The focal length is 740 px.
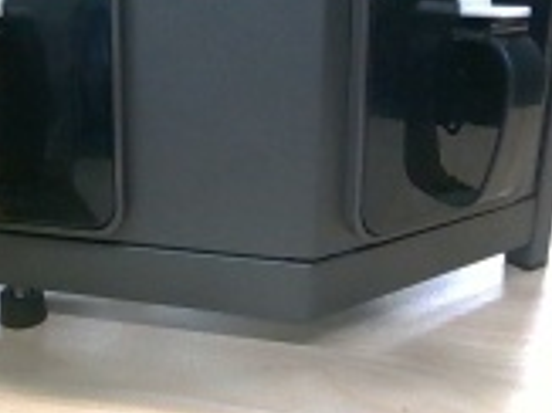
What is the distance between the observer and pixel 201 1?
187 millimetres

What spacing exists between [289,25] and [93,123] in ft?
0.205

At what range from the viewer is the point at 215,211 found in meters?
0.206

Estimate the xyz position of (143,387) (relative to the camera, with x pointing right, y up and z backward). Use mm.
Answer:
(-37, -50, -208)

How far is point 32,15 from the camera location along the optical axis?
196mm

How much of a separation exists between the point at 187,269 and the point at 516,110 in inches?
3.96

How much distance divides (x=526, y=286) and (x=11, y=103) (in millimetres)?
188

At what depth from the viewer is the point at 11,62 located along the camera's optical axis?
0.198 m

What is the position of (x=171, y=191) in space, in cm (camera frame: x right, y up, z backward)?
(-3.0, 0.5, -20.8)

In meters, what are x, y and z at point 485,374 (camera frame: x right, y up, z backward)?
(0.060, -0.048, -0.219)

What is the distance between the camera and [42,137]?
0.207 metres

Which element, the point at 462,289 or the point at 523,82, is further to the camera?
the point at 462,289

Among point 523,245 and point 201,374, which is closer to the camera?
point 201,374

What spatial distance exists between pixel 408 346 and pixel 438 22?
0.098 meters

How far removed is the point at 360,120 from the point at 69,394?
0.358ft

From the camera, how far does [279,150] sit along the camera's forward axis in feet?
0.641

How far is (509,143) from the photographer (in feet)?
0.661

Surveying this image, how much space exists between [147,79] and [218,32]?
0.025m

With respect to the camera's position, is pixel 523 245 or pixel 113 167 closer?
pixel 113 167

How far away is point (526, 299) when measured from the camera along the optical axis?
263mm

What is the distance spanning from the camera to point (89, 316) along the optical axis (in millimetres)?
249
